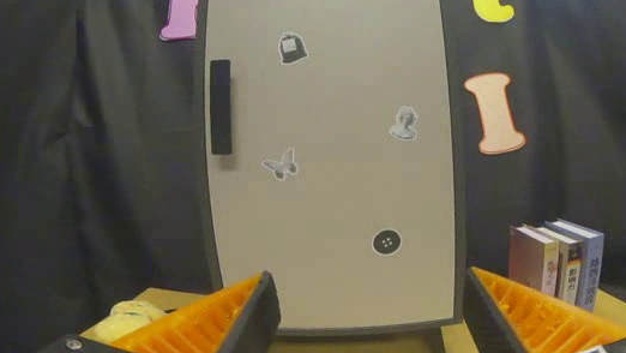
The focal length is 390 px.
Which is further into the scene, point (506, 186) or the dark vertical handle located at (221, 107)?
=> Point (506, 186).
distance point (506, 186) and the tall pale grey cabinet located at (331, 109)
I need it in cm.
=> 108.7 centimeters.
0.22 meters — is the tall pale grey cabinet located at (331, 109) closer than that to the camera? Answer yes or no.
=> No.
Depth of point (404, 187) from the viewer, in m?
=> 0.501 meters.
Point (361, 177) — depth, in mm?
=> 505 millimeters.
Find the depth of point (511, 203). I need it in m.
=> 1.329 meters.
